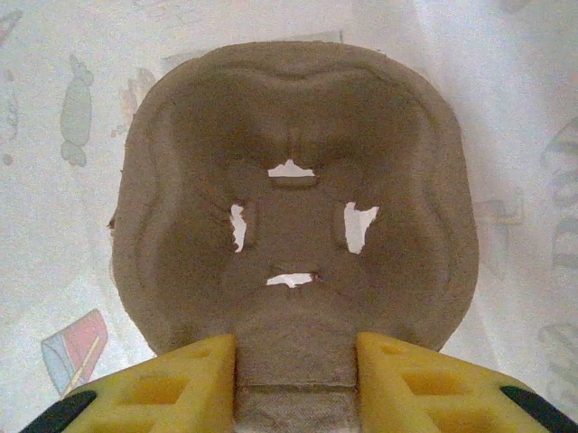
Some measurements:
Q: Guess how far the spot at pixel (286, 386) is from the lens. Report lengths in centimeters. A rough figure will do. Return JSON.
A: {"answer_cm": 9}
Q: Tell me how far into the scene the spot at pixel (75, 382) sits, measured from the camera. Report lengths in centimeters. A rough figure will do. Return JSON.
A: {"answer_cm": 26}
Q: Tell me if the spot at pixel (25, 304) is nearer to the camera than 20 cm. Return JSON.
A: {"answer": false}
